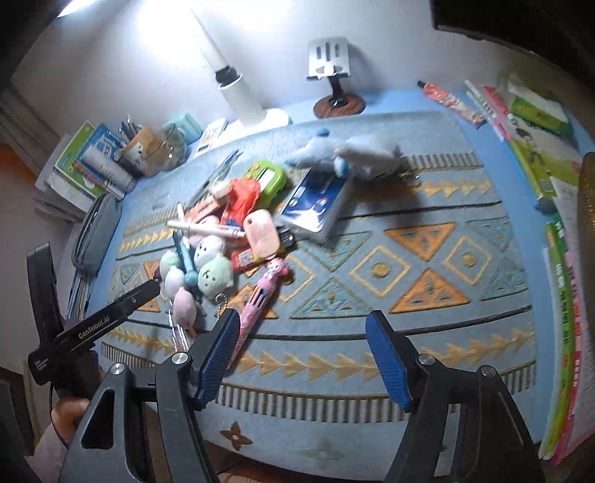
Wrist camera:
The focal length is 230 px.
| front-most of the phone stand at (331, 74), the pink character pen at (260, 297) | the pink character pen |
| pixel (406, 311) depth | 20 centimeters |
| range to pixel (338, 342) | 21 centimeters |
